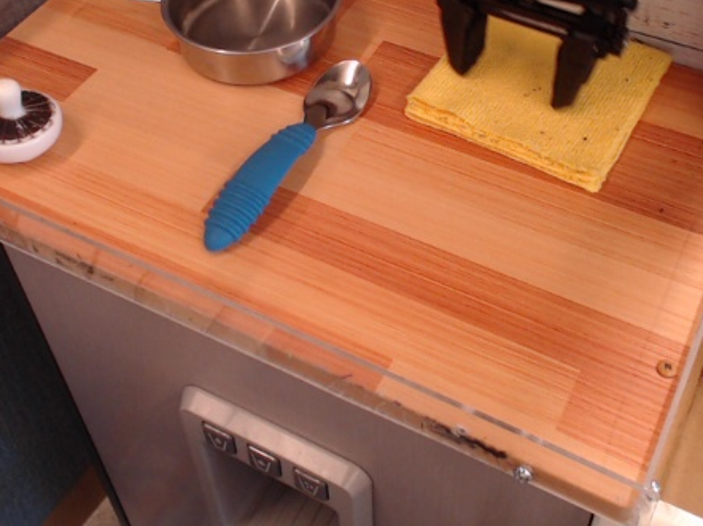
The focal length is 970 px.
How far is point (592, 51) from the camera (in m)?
0.451
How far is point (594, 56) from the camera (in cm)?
45.7
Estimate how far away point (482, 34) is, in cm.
51.1
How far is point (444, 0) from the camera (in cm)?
47.5
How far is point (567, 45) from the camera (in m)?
0.454
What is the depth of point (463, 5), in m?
0.471
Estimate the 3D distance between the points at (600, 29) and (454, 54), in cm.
8.2
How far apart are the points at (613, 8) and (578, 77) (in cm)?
4.1
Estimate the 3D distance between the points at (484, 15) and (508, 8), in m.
0.032
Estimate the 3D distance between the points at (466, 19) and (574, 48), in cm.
5.8
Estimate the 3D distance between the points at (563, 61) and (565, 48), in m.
0.008
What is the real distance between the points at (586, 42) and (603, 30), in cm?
1.3
